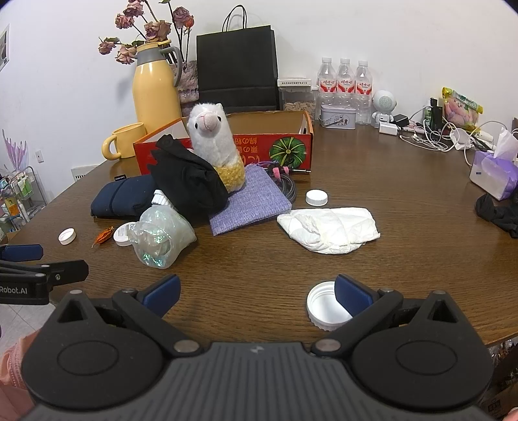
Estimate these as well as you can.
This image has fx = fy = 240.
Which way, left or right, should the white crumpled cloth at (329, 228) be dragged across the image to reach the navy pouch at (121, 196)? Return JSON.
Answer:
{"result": "left"}
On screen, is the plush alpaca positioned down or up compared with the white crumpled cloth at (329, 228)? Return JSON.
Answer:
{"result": "up"}
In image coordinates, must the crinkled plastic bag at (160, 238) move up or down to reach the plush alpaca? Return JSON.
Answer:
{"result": "up"}
